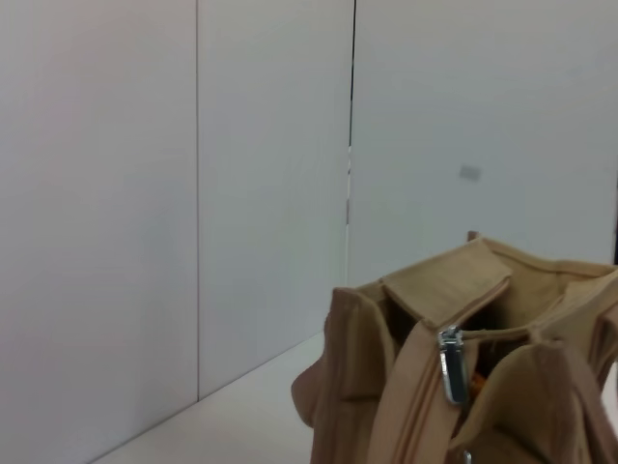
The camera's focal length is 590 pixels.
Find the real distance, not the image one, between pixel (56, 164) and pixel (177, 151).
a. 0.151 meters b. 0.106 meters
a.
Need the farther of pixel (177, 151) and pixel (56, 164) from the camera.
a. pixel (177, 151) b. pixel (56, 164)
a.
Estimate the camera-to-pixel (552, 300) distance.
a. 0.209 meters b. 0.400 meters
b.
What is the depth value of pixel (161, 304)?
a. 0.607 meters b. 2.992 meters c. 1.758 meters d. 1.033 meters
a.
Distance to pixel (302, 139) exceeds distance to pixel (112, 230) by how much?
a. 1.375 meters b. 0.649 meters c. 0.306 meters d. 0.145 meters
c.
